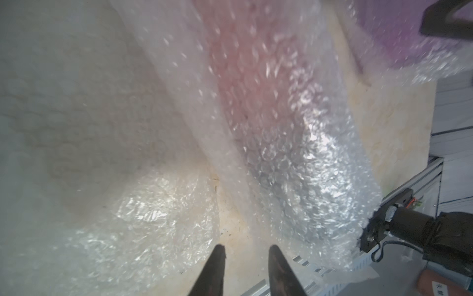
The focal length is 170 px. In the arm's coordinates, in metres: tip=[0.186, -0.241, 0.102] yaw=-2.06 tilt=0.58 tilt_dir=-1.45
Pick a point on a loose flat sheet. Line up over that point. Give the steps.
Loose flat sheet: at (141, 217)
Going straight down, the gripper lands at: (199, 191)
Gap right in the image ≈ -0.053 m
Gap up in the image ≈ -0.013 m
Image right, in the arm's axes = (cos(yaw), sin(yaw)) = (cos(-2.06), sin(-2.06)) = (-0.470, -0.883)
Image up, in the arm's axes = (-sin(yaw), cos(yaw)) = (0.883, -0.470)
Move = gap right × image right + gap up × image up = -0.053 × (-0.470, -0.883) + (-0.013) × (0.883, -0.470) = (0.013, 0.053) m
New position = tip + move = (0.186, -0.241) + (0.013, 0.053) = (0.199, -0.188) m
Length of the move = √(0.013² + 0.053²) = 0.055 m
Already lined up (within 0.02 m)? 0.055 ≥ 0.02, so no
